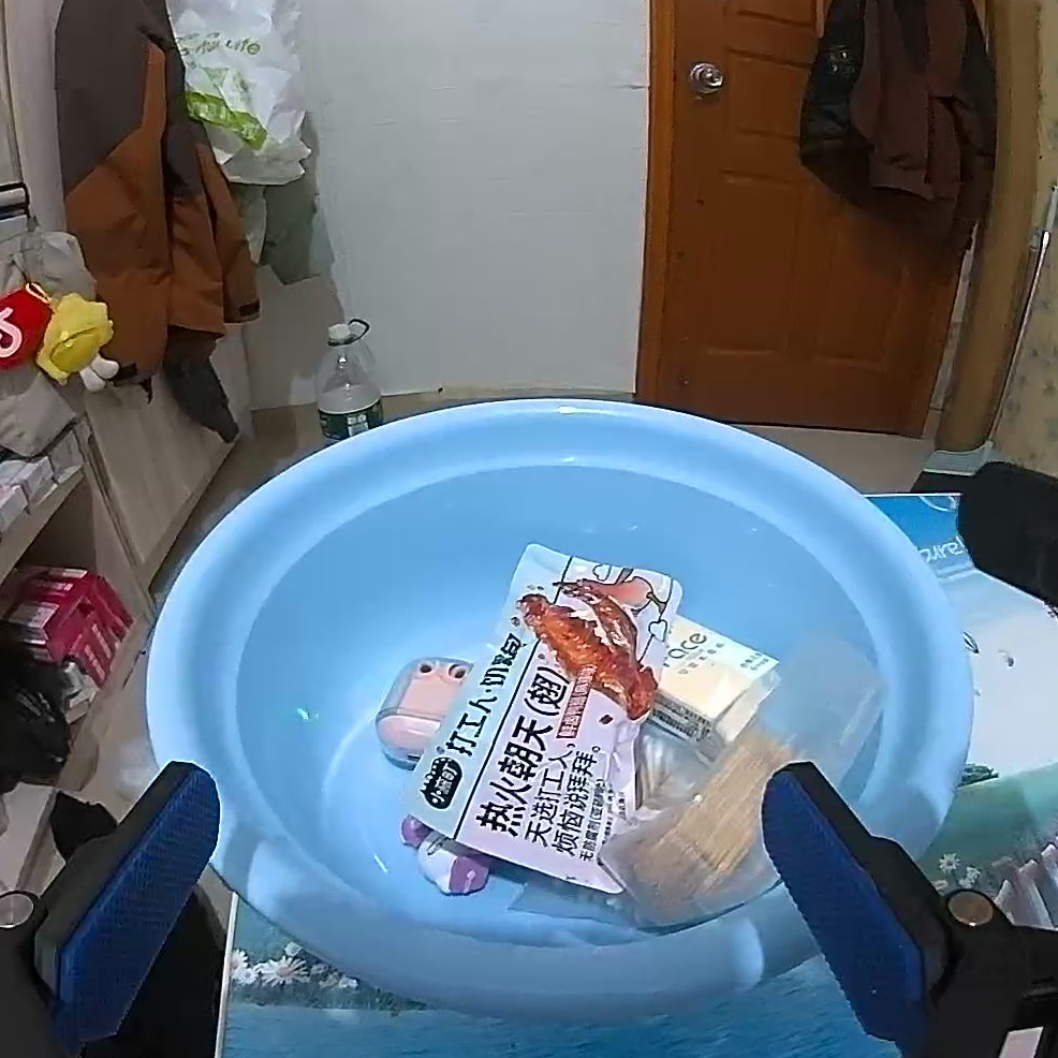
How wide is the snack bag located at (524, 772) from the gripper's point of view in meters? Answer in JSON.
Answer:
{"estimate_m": 0.066}
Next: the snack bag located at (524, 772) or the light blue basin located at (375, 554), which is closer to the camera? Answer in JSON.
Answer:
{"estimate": "snack bag"}
